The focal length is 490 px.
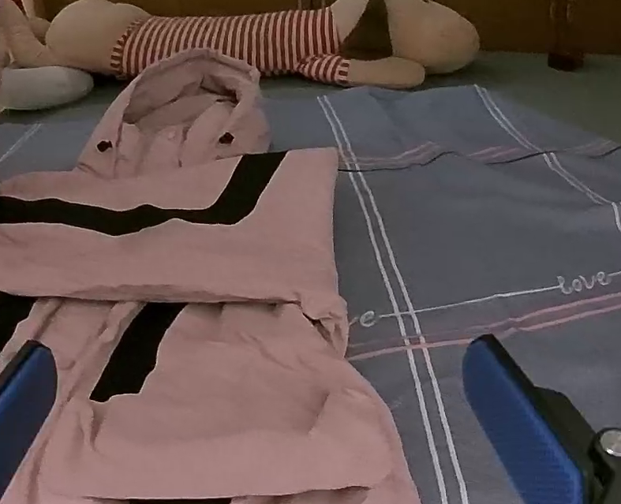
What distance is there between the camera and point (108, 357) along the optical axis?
0.352 meters

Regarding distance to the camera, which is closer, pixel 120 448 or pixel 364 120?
pixel 120 448

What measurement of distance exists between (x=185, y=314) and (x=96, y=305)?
8.7 cm

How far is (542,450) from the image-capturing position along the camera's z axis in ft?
0.256

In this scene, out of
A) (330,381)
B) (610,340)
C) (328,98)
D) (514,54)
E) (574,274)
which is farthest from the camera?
(514,54)

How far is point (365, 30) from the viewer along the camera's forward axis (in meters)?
0.949

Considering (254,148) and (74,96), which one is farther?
(74,96)

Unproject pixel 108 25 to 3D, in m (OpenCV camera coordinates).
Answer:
(-0.472, -0.531, 0.993)

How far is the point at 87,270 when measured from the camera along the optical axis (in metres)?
0.404

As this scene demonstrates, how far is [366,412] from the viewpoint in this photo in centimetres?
26.9

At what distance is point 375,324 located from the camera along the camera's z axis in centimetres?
41.6

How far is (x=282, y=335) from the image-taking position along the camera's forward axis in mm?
348

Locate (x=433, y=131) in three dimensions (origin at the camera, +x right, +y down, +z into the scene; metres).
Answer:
(0.199, -0.188, 0.747)

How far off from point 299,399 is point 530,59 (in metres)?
1.235

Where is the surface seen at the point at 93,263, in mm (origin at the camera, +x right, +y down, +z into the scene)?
(-194, 13, 409)

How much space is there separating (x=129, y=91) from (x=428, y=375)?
1.892 ft

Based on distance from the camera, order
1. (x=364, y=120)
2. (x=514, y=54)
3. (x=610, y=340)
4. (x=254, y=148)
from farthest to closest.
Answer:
(x=514, y=54), (x=364, y=120), (x=254, y=148), (x=610, y=340)

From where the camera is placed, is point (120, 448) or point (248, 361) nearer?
point (120, 448)

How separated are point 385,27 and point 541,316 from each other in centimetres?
75.5

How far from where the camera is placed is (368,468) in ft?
0.773

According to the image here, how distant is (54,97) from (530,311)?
41.11 inches

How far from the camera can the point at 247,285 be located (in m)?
0.387

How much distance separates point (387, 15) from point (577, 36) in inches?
29.09
